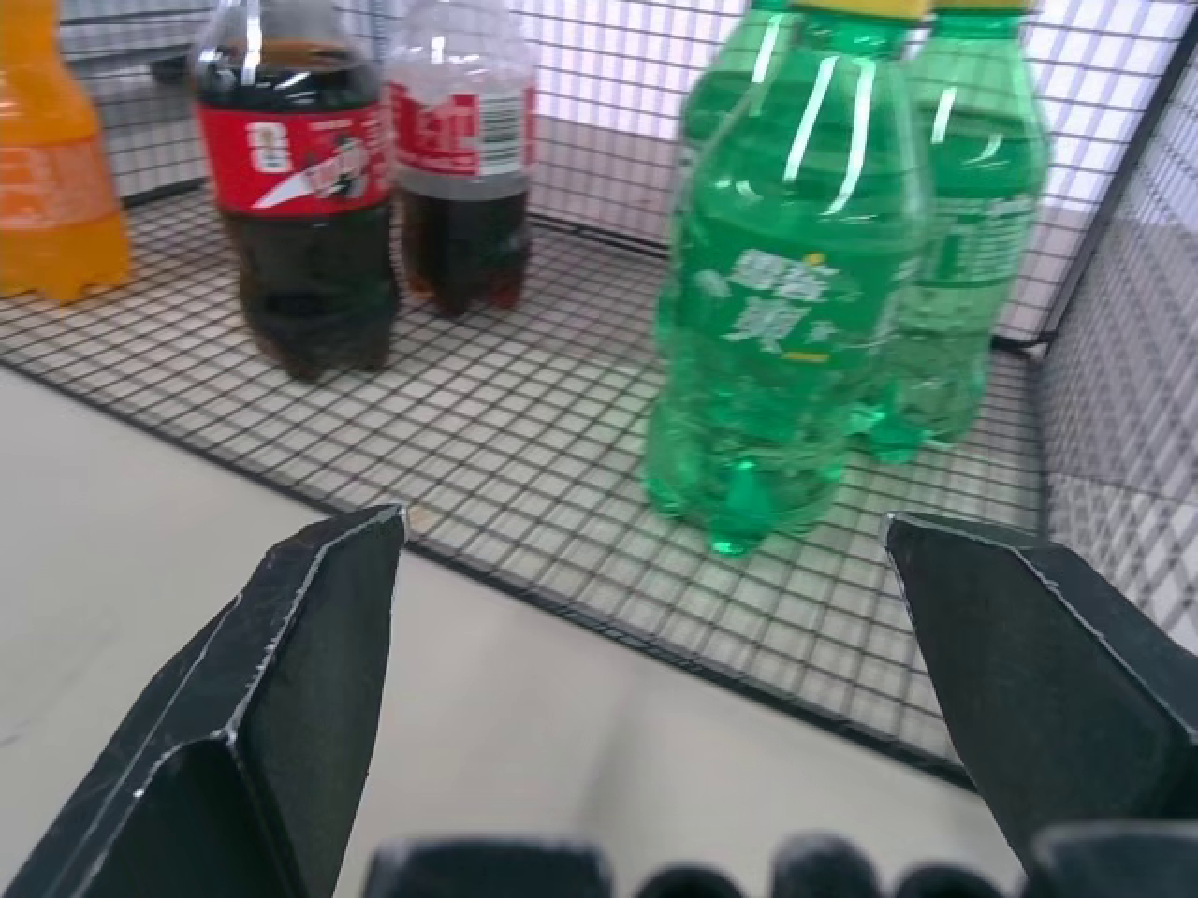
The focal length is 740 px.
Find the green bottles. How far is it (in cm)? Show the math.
Location: (798, 317)
Edge pixels: (673, 258), (907, 289)
Apparent size = √((907 − 673)² + (289 − 258)²) = 236 px
True size ≈ 6.0 cm
Depth = focal length × true size / apparent size = 740 × 6.0 / 236 = 18.8 cm
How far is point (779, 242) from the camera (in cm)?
17.3
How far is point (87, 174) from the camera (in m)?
0.320
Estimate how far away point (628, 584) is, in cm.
22.1
